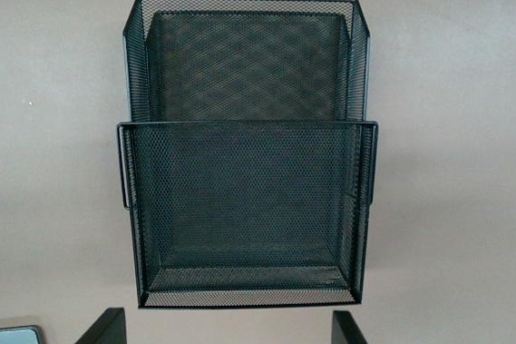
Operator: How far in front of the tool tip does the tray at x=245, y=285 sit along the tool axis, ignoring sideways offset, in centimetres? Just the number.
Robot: 23.8
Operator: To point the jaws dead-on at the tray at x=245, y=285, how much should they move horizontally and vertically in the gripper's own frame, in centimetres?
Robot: right: 0.1 and down: 7.8
